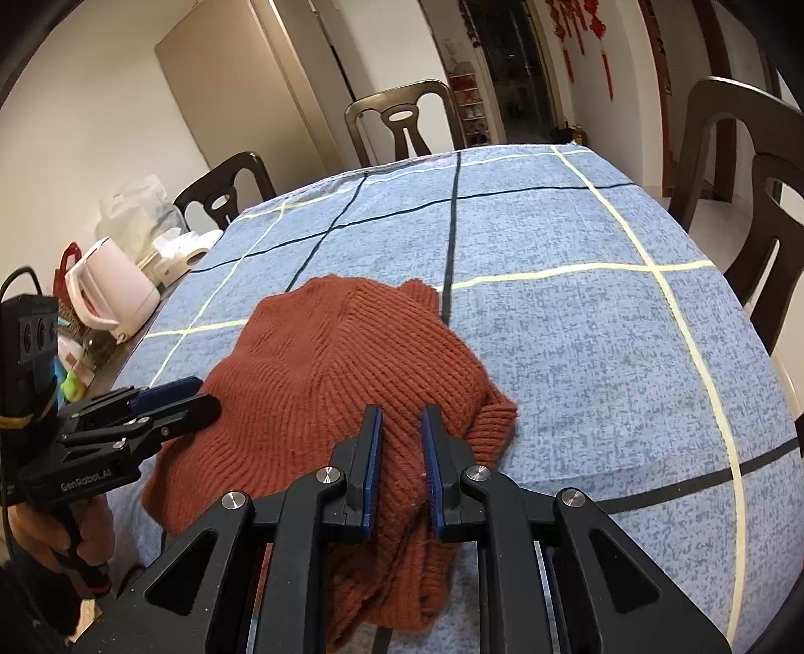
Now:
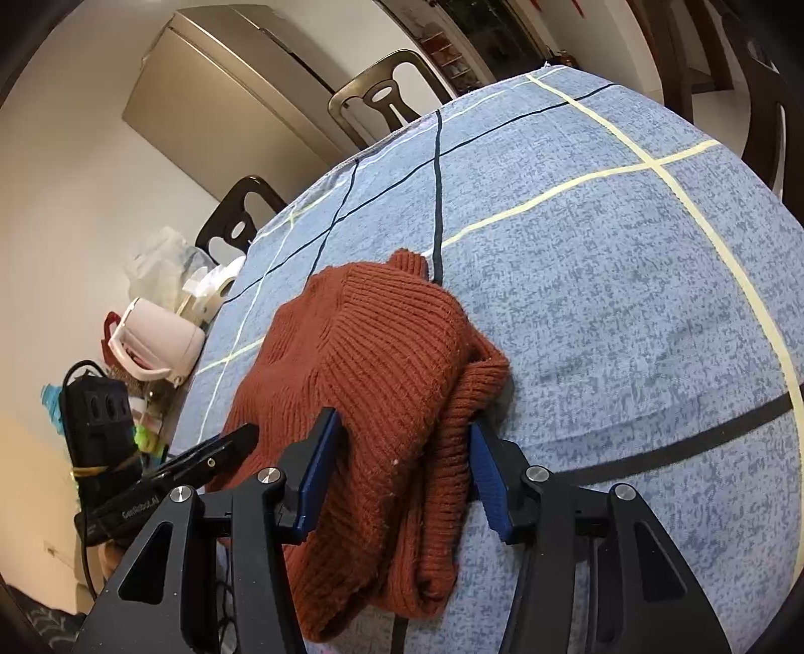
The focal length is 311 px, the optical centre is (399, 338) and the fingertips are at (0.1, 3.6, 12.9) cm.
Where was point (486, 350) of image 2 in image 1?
[495, 396]
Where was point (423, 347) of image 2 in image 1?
[441, 383]
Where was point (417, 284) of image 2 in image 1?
[433, 320]
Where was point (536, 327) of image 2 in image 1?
[537, 384]
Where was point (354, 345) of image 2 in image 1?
[363, 361]
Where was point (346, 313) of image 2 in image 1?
[351, 325]
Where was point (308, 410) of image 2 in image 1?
[309, 413]
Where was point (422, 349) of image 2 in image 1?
[440, 384]
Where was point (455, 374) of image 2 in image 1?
[472, 413]
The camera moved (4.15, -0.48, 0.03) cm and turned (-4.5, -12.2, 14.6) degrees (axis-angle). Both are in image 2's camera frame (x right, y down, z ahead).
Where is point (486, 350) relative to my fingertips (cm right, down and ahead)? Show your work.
In image 1: (495, 396)
Lens distortion: small
With the camera's turn undone = (495, 396) rotated by (4.5, 12.2, -14.6) degrees = (582, 338)
Disparity in x = 582 - 486 = 96 px
Pixels from centre = 582 - 399 = 183 px
Depth = (focal length * move right - pixels from centre * move ahead) / disparity = (311 * 4.15 - 183 * 0.03) / 96 = (1290.65 - 5.49) / 96 = 1285.16 / 96 = 13.4 cm
Right of the camera = (x - centre x) * depth / focal length = (486 - 399) * 13.4 / 311 = 3.7 cm
Down from the camera = (y - centre y) * depth / focal length = (350 - 338) * 13.4 / 311 = 0.5 cm
From the fingertips = (right, down, depth) - fingertips = (3.7, 0.5, 13.4) - (0.1, 3.6, 12.9) = (3.6, -3.1, 0.5) cm
Between the fingers? no
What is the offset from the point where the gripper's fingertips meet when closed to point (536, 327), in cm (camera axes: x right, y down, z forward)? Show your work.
In image 1: (537, 384)
Lens distortion: small
With the camera's turn undone = (537, 384) rotated by (4.5, 12.2, -14.6) degrees = (630, 314)
Disparity in x = 630 - 536 = 94 px
Pixels from centre = 630 - 399 = 231 px
Depth = (focal length * move right - pixels from centre * move ahead) / disparity = (311 * 4.15 - 231 * 0.03) / 94 = (1290.65 - 6.93) / 94 = 1283.72 / 94 = 13.7 cm
Right of the camera ~ 6.4 cm
Down from the camera ~ -0.5 cm
From the fingertips = (right, down, depth) - fingertips = (6.4, -0.5, 13.7) - (0.1, 3.6, 12.9) = (6.3, -4.1, 0.8) cm
Between the fingers? no
